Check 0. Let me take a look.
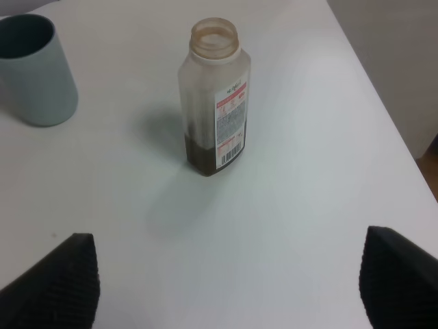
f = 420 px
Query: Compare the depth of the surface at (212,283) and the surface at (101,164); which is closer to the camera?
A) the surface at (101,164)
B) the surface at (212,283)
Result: B
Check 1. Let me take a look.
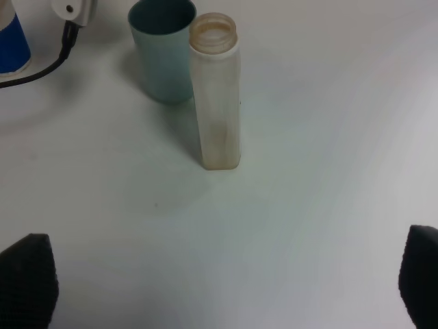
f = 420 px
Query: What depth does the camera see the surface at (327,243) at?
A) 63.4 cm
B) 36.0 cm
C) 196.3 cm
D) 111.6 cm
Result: B
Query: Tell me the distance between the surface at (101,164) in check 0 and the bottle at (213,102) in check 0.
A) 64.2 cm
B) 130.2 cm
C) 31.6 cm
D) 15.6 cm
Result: D
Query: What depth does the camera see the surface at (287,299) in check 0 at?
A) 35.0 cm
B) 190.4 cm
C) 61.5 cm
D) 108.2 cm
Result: A
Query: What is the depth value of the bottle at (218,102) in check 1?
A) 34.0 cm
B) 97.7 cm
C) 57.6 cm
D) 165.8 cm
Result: A
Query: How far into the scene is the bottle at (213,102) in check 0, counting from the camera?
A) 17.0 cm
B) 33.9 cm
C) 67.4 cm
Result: B
